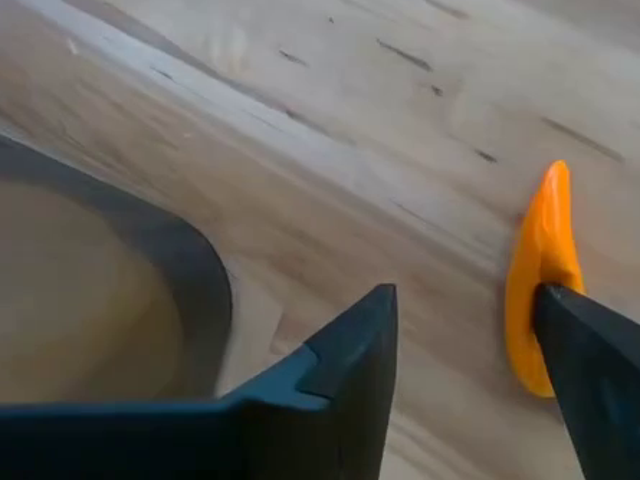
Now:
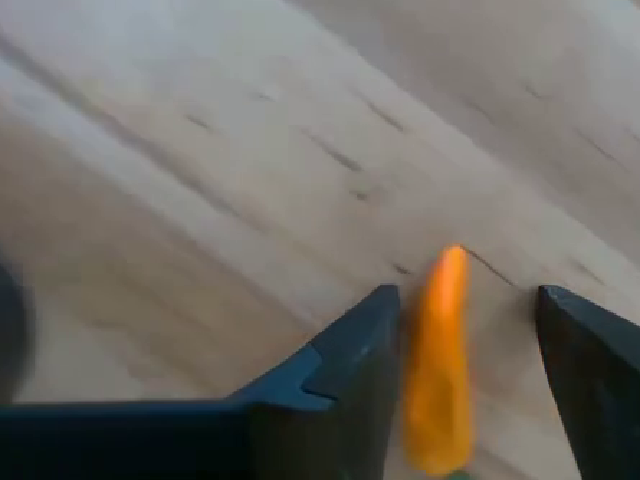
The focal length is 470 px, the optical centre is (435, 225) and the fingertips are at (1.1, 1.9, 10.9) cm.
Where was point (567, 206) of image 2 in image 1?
out of view
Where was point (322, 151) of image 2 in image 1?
[397, 56]
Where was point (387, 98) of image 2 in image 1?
out of view
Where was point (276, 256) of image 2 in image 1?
[368, 165]
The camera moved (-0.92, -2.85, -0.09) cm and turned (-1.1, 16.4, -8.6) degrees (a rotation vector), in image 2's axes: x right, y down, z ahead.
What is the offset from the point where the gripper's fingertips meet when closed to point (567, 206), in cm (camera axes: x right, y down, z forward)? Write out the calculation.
Match in image 1: out of view, so can't triangulate
Estimated depth ≈ 10.6 cm
Right of the camera = (x − centre x) × depth ÷ focal length = (567 − 435) × 10.6 ÷ 470 = 3.0 cm
Down from the camera = (y − centre y) × depth ÷ focal length = (206 − 225) × 10.6 ÷ 470 = -0.4 cm
From the fingertips = (right, down, depth) − fingertips = (3.0, -0.4, 10.6) − (1.1, 1.9, 10.9) = (1.9, -2.3, -0.3) cm
Between the fingers? no
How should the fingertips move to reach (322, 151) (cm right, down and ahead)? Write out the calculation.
Match in image 1: (397, 56)
Lens distortion: small
Without the rotation = (397, 56) rotated by (1.1, -16.4, 8.6) degrees = (283, 21)
Parallax in y = 21 − 151 = -130 px
Pixels from centre = 21 − 225 = -204 px
Depth = (focal length × move down − pixels from centre × move ahead) ÷ parallax = (470 × (-2.85) − (-204) × (-0.09)) ÷ (-130) = (-1339.5 − 18.36) ÷ (-130) = -1357.86 ÷ (-130) = 10.4 cm
Right of the camera = (x − centre x) × depth ÷ focal length = (322 − 435) × 10.4 ÷ 470 = -2.5 cm
Down from the camera = (y − centre y) × depth ÷ focal length = (151 − 225) × 10.4 ÷ 470 = -1.6 cm
From the fingertips = (right, down, depth) − fingertips = (-2.5, -1.6, 10.4) − (1.1, 1.9, 10.9) = (-3.6, -3.5, -0.5) cm
Between the fingers? no
